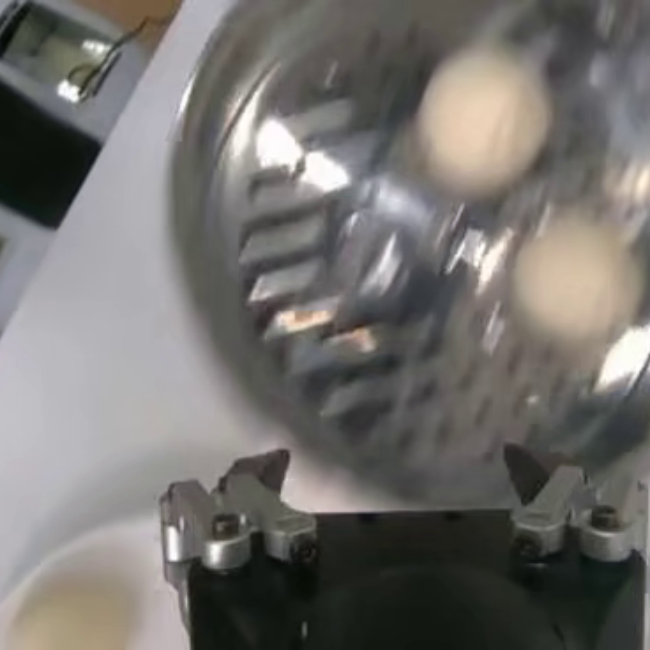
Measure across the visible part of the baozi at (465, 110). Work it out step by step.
True size ≈ 7.3 cm
Edges: (425, 88), (540, 152)
Size in pixels = √((540 − 425)² + (152 − 88)²) = 132 px
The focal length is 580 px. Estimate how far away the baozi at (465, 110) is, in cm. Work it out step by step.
Depth = focal length × true size ÷ size in pixels = 580 × 7.3 ÷ 132 = 32.1 cm
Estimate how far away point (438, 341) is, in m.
0.341
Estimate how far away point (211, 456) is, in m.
0.469
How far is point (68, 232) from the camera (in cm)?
46.7
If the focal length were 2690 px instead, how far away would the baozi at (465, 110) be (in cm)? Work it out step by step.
Depth = focal length × true size ÷ size in pixels = 2690 × 7.3 ÷ 132 = 148.8 cm
